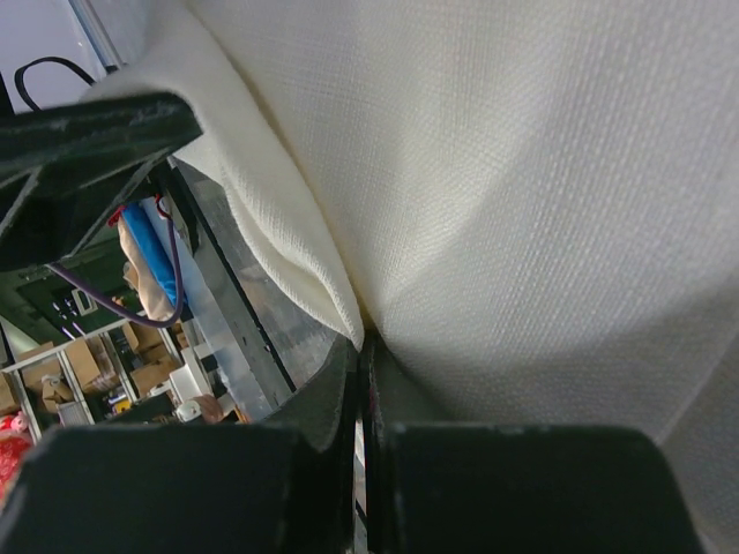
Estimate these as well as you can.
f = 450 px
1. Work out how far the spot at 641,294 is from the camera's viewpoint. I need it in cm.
6.7 centimetres
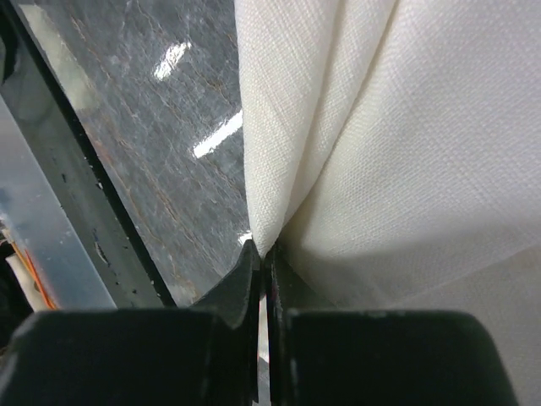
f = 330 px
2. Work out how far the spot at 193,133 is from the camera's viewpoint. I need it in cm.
16.4 centimetres
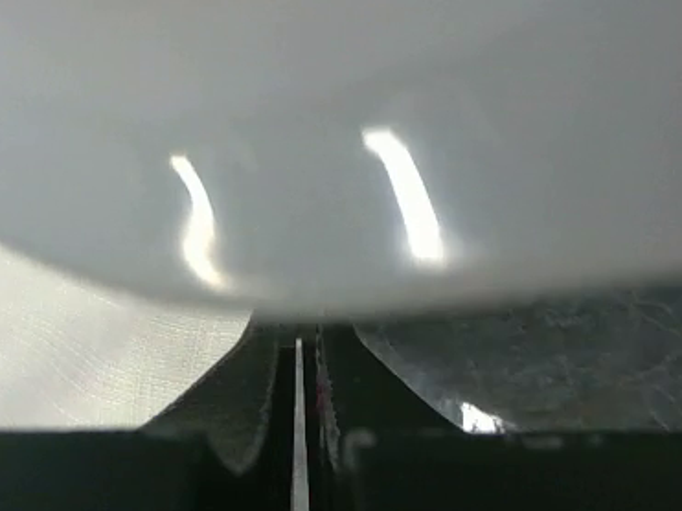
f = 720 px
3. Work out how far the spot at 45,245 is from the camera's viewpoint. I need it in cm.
19.5 centimetres
